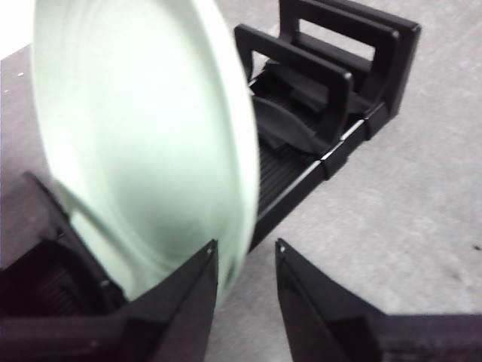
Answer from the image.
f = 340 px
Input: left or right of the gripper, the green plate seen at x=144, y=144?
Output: left
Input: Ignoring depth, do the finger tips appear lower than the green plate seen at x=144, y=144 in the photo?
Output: yes
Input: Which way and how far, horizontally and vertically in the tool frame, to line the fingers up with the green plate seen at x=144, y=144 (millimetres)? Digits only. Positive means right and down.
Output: -58, -23
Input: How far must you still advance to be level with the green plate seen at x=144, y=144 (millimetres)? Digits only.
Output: 75
